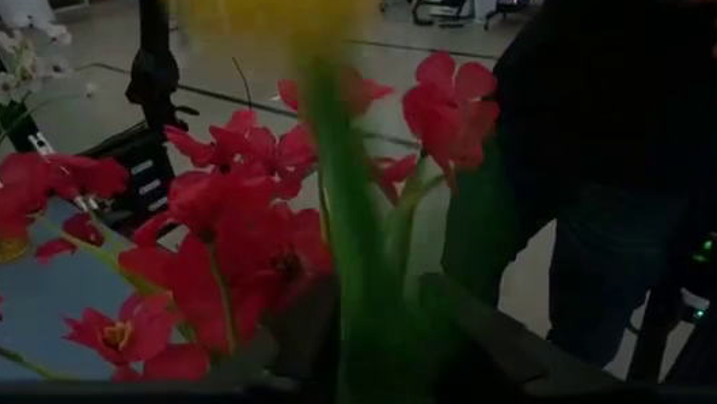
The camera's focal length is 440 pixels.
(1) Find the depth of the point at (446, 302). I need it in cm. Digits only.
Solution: 8.8
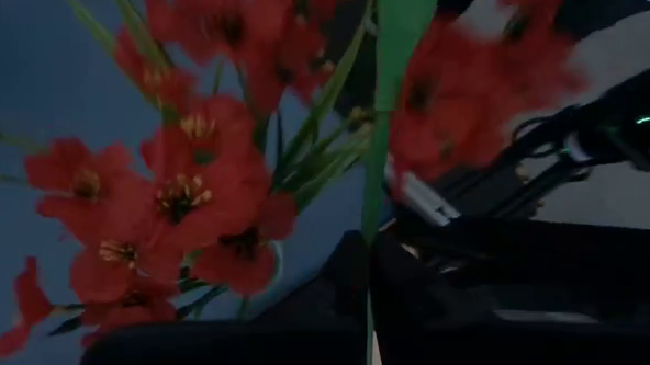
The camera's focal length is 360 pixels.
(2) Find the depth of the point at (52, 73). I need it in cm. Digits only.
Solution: 36.8
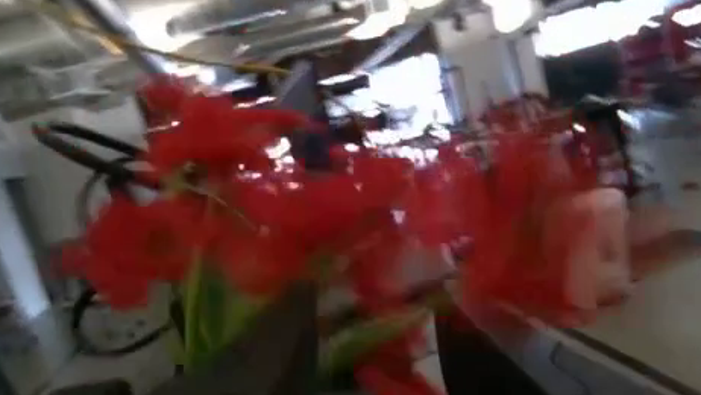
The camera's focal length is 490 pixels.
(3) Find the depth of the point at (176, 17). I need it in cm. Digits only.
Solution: 417.7
